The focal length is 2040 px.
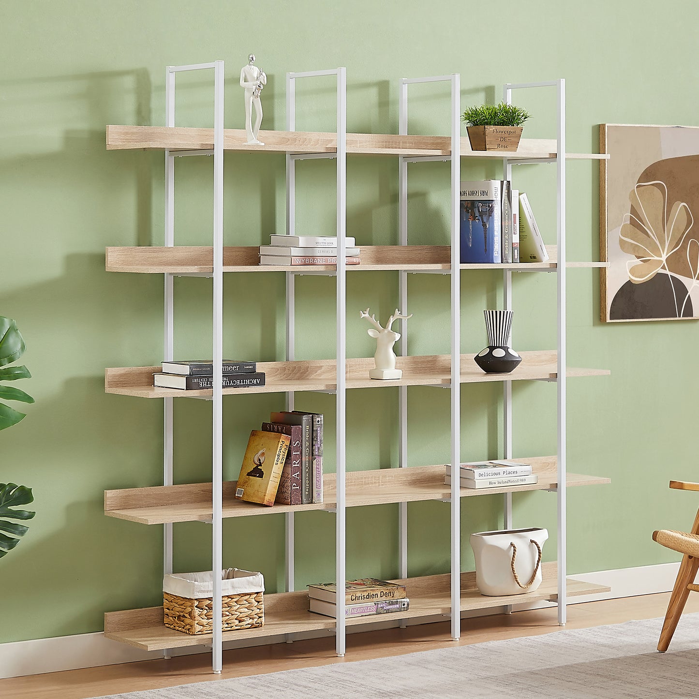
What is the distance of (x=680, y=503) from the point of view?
8.95 m

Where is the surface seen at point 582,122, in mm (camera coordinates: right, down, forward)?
(956, -932, 8381)

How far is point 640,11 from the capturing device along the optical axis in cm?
864

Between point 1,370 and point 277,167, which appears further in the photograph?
point 277,167

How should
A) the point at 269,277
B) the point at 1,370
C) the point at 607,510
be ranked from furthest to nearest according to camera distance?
the point at 607,510 > the point at 269,277 > the point at 1,370

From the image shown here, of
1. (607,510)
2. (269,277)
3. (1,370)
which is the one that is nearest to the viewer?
(1,370)

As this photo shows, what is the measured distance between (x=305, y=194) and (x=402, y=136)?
16.0 inches

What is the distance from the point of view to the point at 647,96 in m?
8.69

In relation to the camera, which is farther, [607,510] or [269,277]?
[607,510]

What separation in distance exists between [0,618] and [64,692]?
0.38 meters

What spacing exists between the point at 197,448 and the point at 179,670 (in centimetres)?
81

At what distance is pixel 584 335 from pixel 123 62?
2.58 meters

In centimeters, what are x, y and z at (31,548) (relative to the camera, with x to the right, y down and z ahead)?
(-103, 64, 659)

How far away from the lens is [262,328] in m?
7.23

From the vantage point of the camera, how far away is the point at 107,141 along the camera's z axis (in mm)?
6596

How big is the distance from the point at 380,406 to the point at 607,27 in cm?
201

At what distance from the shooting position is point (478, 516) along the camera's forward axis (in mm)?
8055

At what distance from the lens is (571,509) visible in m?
8.43

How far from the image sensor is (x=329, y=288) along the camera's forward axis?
743 cm

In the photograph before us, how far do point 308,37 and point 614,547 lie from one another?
266 centimetres

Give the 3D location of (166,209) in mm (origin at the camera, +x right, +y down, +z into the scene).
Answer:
(-615, -471, 6860)

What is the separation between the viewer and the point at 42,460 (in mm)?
6599
